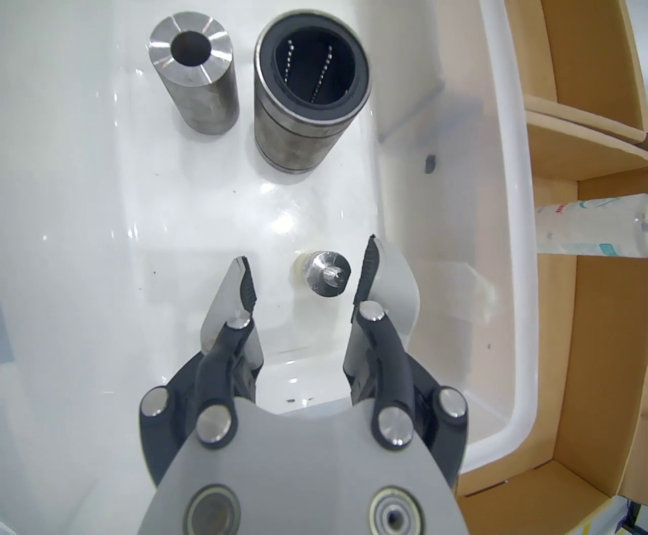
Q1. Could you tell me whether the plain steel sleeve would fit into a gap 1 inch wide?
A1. nope

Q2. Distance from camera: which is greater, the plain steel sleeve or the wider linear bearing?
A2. the wider linear bearing

